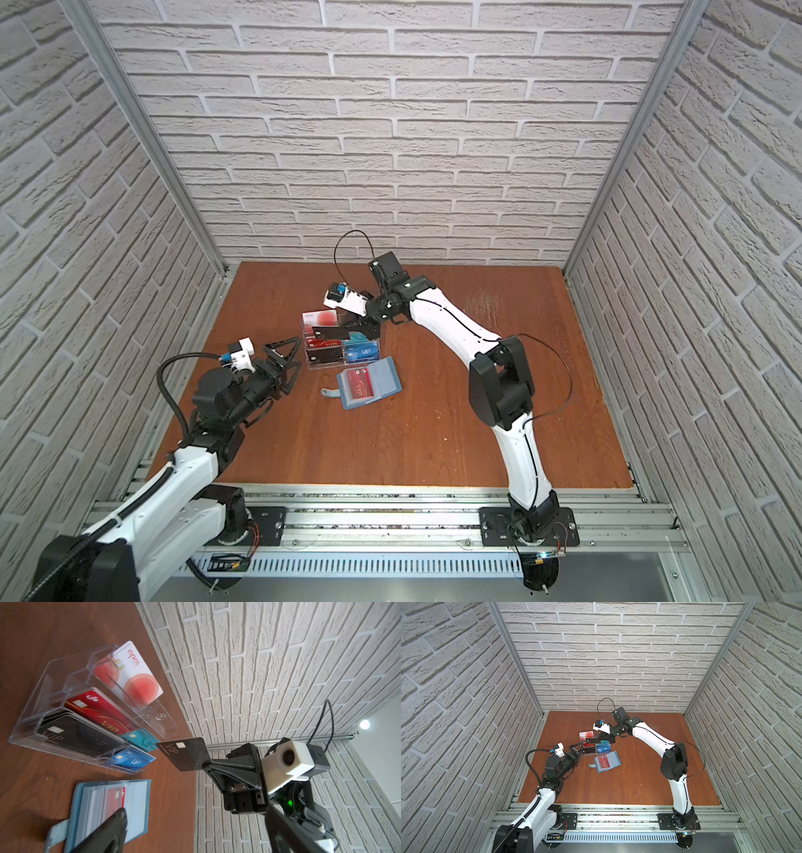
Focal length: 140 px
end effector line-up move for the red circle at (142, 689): 8 centimeters to the left and 5 centimeters up
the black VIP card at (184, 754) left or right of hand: left
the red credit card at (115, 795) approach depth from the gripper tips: 10 centimeters
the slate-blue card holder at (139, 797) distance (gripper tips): 24 centimeters
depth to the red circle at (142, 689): 21 centimeters
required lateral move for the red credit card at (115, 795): left
